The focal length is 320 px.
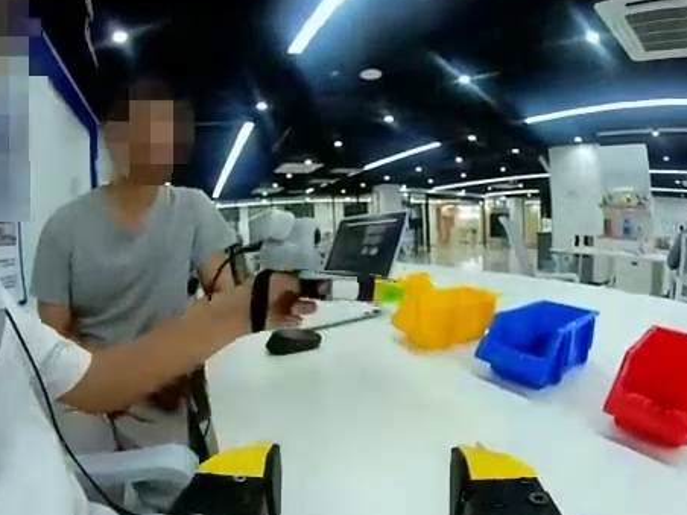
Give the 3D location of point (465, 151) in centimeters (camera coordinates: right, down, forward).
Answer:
(200.9, -184.2, 492.5)

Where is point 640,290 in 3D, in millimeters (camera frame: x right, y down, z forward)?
(2665, 195, 1954)

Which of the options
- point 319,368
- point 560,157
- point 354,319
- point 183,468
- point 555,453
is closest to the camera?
point 555,453

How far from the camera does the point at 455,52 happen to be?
2523 mm

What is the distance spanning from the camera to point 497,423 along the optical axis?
0.882 ft

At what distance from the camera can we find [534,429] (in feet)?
0.801

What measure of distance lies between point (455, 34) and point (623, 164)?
256.0 cm

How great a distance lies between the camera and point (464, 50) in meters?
2.467

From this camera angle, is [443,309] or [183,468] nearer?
[183,468]

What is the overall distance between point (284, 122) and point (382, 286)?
433.8cm

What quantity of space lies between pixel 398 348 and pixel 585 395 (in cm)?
30.7

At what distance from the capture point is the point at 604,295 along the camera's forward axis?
2.351 ft

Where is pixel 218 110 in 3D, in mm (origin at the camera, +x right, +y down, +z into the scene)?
(-1582, -1892, 3533)

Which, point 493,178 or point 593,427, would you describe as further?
point 493,178

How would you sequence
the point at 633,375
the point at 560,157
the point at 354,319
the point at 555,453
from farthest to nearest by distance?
1. the point at 560,157
2. the point at 354,319
3. the point at 633,375
4. the point at 555,453

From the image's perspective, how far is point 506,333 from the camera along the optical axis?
15.96 inches

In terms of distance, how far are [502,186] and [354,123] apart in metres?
2.666

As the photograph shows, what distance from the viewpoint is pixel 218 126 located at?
3972 mm

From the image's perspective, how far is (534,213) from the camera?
15.692ft

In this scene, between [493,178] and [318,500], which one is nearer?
[318,500]

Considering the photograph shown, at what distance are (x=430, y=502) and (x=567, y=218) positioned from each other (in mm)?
5559

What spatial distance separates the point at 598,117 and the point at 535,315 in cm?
466.9

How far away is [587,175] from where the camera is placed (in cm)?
392.9
